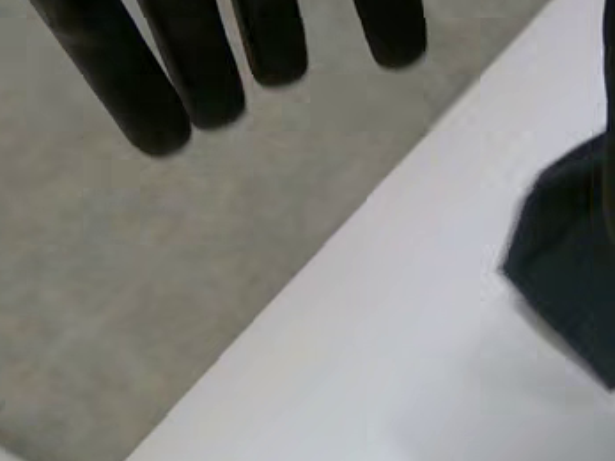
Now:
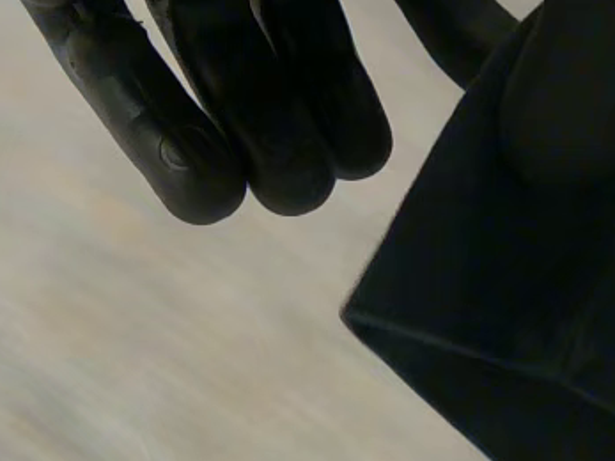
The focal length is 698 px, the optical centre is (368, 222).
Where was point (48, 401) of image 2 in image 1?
out of view
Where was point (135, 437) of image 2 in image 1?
out of view
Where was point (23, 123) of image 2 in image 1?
out of view
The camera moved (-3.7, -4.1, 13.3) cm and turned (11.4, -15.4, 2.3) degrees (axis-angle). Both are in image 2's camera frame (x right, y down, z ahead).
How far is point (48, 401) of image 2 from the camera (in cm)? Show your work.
Match in image 1: out of view, so can't triangulate
Depth ≈ 56.8 cm
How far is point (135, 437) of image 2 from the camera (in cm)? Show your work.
Match in image 1: out of view, so can't triangulate
Depth ≈ 57.2 cm
